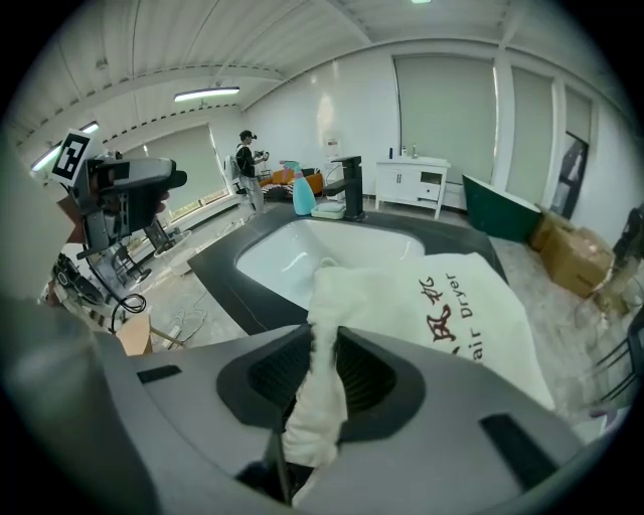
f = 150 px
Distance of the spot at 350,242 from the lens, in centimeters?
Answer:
Approximately 44.5 centimeters
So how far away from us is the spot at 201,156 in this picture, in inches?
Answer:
Approximately 117.2 inches
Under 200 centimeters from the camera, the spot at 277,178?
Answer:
No
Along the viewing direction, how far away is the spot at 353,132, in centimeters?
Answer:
Approximately 223.3 centimeters
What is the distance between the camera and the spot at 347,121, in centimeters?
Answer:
Approximately 216.2 centimeters
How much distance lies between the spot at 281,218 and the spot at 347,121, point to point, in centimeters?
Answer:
Approximately 280.4 centimeters
